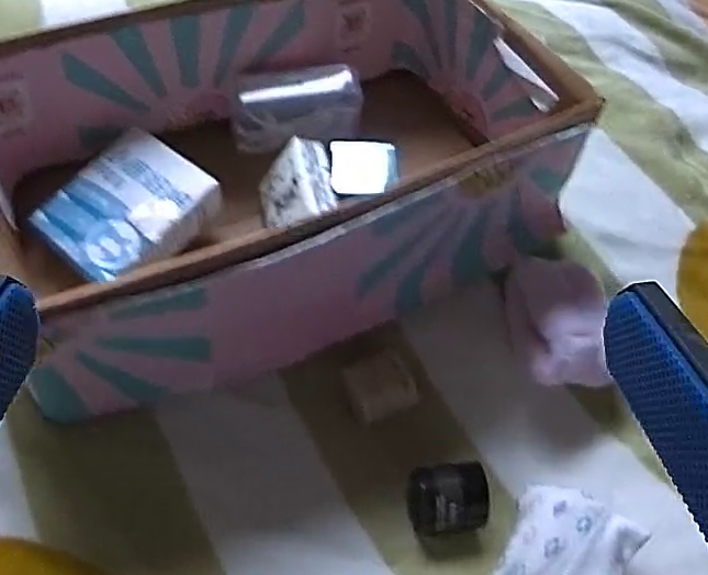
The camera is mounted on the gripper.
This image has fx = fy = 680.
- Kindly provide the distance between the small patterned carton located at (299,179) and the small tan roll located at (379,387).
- 0.117 m
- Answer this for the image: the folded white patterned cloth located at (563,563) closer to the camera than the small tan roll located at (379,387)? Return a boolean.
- true
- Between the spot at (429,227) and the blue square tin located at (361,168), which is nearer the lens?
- the spot at (429,227)
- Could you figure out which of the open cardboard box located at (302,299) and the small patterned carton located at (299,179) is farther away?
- the small patterned carton
